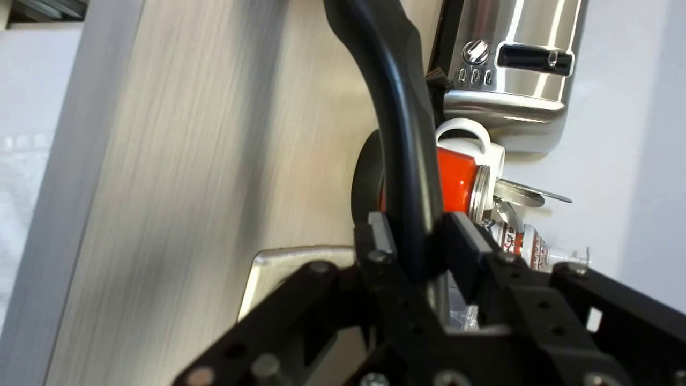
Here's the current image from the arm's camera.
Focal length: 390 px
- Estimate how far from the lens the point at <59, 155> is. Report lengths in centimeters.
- 16.5 cm
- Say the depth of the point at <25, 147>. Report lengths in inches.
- 8.6 in
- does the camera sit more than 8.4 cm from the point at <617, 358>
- yep
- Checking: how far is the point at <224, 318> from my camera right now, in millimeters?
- 247 mm
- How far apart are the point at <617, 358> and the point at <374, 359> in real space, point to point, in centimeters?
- 7.0 cm
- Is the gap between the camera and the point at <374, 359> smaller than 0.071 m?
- nope
